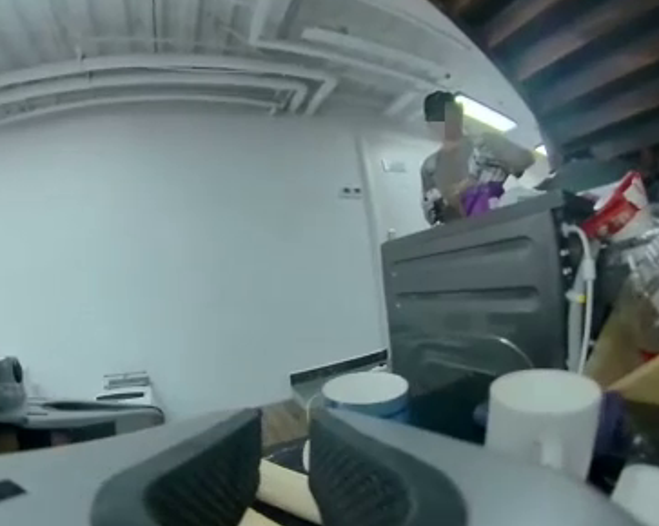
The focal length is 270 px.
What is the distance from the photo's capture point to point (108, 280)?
4.481 feet

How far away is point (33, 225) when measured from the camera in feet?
3.733

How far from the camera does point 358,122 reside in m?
2.479

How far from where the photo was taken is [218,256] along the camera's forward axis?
68.38 inches

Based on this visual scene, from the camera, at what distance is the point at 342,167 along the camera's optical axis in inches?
91.20

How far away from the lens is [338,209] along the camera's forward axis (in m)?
2.248

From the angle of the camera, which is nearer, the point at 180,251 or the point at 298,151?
the point at 180,251

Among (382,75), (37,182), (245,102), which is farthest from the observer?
(382,75)

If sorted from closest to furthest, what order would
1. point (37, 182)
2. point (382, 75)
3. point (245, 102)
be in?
point (37, 182)
point (245, 102)
point (382, 75)

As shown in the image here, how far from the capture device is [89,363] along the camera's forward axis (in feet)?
4.083

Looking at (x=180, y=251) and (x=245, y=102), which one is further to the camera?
(x=245, y=102)

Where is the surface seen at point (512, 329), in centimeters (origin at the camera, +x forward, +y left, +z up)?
(50.0, -36.9, -12.8)

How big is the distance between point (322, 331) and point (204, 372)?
916 millimetres

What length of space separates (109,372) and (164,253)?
85.8cm

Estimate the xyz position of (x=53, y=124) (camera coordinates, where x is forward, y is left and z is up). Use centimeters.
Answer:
(122.7, 189.3, 102.1)

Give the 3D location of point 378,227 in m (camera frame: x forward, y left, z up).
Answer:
(2.392, -0.430, 0.308)

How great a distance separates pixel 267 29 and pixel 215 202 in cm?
119.6

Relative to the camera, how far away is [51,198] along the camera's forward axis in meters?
1.212

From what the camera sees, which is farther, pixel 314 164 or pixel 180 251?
pixel 314 164

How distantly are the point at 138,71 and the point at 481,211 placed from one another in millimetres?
2087

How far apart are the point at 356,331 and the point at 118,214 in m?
1.962

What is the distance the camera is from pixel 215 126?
1815 millimetres

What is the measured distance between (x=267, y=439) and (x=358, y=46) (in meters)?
2.539
